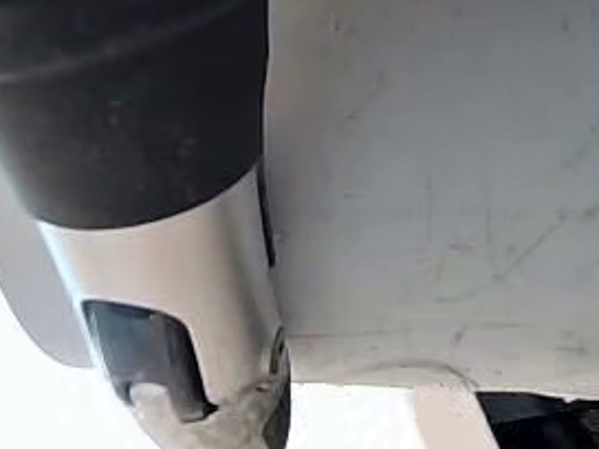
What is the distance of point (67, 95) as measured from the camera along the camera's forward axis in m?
0.059

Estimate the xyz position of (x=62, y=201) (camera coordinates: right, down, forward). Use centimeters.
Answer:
(-2.4, -0.2, 6.7)

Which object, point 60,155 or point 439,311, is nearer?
point 60,155

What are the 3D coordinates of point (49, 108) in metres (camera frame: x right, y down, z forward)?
(-0.023, -0.011, 0.060)

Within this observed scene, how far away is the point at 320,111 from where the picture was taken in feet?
0.268

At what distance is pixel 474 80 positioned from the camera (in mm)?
80

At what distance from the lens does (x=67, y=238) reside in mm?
70

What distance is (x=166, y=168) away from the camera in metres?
0.067

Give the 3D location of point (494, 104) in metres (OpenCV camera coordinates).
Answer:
(0.023, -0.015, 0.080)

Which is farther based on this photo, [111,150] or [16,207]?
[16,207]

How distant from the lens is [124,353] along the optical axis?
0.076m

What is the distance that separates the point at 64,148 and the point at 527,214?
55 mm

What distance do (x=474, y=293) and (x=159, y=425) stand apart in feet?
0.139

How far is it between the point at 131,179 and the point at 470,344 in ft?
0.166

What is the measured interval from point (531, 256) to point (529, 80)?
0.022m

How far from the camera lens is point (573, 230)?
0.084 metres

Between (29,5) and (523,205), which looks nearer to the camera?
(29,5)

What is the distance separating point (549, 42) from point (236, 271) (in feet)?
0.150

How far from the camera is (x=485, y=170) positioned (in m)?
0.082

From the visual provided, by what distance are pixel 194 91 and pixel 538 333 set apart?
0.183ft

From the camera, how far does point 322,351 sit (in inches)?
3.67
